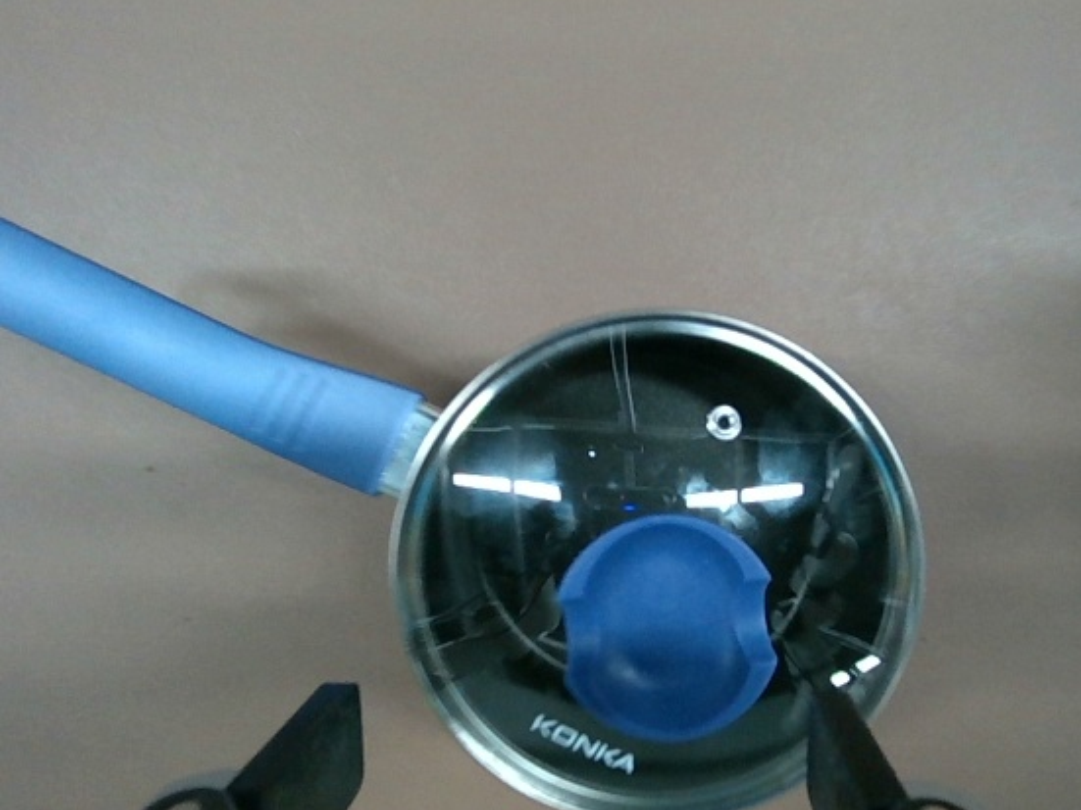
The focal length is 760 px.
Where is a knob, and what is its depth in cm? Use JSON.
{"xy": [656, 630], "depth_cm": 20.0}
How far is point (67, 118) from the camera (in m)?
0.309
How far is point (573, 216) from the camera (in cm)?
31.5
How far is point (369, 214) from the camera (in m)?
0.313
